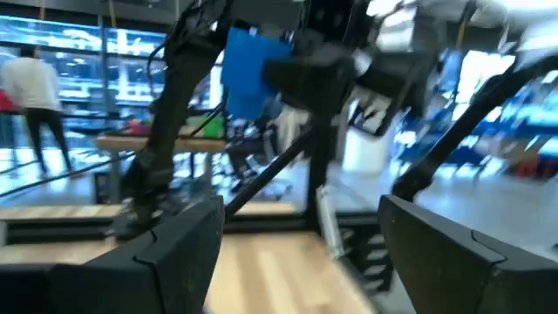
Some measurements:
Guess how far the surface at (74,16) is from the lens. Report lengths in m. Number only. 3.68
What distance separates the surface at (273,233) from the camera in m? Number only. 0.63
If you measured from the camera, would the surface at (347,16) or the surface at (141,89) be closer? surface at (347,16)
Depth of the surface at (82,191) from the viewer in m? Number only. 3.05
